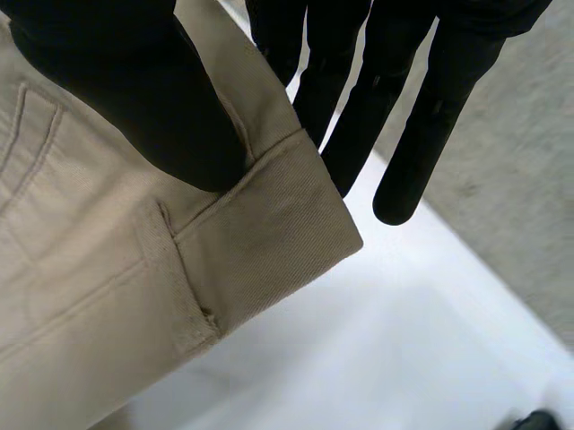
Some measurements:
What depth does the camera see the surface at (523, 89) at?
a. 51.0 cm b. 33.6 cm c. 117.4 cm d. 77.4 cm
a
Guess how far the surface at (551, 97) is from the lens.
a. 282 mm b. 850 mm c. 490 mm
c
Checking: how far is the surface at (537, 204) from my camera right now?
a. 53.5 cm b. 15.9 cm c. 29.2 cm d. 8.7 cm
a
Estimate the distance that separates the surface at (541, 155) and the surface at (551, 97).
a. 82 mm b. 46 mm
a
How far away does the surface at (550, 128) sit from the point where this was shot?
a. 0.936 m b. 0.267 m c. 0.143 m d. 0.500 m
d
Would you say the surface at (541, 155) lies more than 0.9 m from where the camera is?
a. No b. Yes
a
